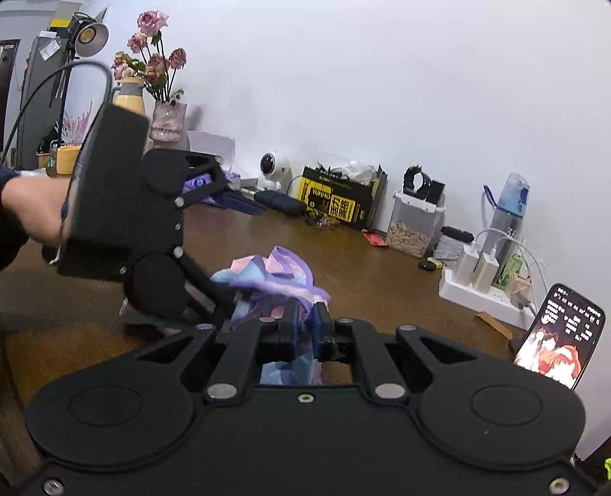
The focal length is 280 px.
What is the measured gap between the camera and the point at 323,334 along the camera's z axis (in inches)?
3.97

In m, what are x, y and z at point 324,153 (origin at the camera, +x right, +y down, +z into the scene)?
(0.049, -0.237, 0.755)

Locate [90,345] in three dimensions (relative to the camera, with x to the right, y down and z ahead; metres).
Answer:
(-0.200, 0.097, 0.195)

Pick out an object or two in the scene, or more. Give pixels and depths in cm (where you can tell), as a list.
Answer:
- lamp (89,36)
- white power strip (487,298): 40.4 cm
- clear container (416,228)
- blue water bottle (512,210)
- vase (167,118): 85.6 cm
- bunched garment (275,275)

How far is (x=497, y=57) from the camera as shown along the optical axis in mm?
471

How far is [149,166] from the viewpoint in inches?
7.21

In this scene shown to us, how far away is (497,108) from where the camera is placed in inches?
20.19

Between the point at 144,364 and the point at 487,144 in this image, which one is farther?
the point at 487,144

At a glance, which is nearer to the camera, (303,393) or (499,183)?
(303,393)

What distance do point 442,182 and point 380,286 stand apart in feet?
1.147

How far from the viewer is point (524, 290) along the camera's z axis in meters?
0.396

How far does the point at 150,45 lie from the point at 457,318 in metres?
1.277

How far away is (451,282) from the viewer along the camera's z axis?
0.439 metres

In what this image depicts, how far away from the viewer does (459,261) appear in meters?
0.439

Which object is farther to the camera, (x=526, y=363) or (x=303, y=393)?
(x=526, y=363)

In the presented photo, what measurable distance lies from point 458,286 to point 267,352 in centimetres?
43.0

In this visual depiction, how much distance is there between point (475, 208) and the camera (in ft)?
1.959

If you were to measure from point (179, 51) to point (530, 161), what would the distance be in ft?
3.433
